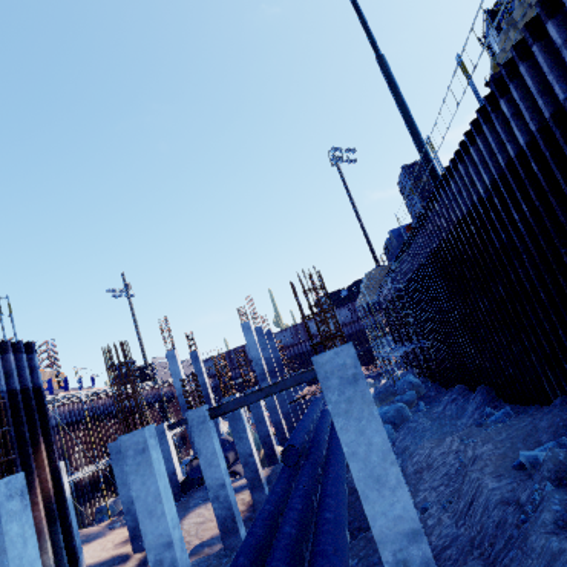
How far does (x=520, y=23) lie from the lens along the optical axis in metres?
7.72

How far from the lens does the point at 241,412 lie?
2187cm

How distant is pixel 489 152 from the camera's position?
29.4 feet

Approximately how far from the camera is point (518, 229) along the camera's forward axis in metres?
9.14

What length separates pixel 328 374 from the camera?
6889 millimetres

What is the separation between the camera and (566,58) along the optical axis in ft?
18.5

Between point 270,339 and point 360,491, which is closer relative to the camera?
point 360,491

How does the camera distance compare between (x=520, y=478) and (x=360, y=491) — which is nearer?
(x=360, y=491)

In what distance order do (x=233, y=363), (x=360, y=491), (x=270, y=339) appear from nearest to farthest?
1. (x=360, y=491)
2. (x=270, y=339)
3. (x=233, y=363)

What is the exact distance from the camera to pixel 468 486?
8896mm

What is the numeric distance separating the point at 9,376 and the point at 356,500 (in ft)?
35.6

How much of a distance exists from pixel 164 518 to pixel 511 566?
788 cm

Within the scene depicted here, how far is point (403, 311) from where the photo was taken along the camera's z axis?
2699cm

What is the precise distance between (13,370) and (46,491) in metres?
3.01

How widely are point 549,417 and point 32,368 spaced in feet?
41.5

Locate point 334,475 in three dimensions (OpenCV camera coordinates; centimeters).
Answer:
(144, 484, 1328)

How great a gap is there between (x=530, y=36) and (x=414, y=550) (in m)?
7.00

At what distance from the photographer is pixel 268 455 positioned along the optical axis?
26372 millimetres

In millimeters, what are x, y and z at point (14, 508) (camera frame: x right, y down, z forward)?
(-3518, 2919, 7464)

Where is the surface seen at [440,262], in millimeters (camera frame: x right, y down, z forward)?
(5242, -740, 15674)

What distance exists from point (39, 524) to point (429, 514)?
8793mm

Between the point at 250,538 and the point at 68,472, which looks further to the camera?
the point at 68,472

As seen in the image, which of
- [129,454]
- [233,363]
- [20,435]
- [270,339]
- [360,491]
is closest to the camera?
[360,491]
